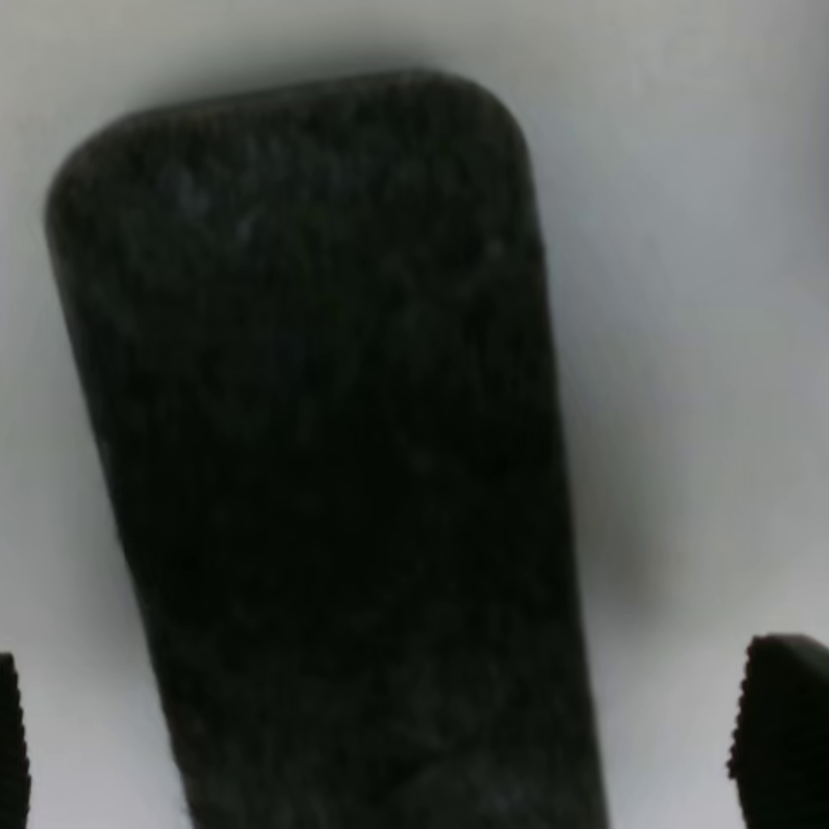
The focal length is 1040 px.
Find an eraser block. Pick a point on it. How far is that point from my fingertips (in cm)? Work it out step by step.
Where the fingertips would meet: pixel (383, 676), depth: about 12.4 cm
Eraser block: pixel (329, 451), depth: about 11.9 cm
Ahead = object depth - fingertip depth = 11.9 - 12.4 = -0.5 cm
Right of the fingertips: about -0.6 cm
Down from the fingertips: about -2.7 cm
Total distance = sqrt(ahead^2 + right^2 + down^2) = sqrt((-0.5)^2 + (-0.6)^2 + (-2.7)^2) = 2.8 cm
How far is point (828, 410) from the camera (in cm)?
13.7
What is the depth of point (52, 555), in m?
0.14
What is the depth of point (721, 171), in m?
0.13
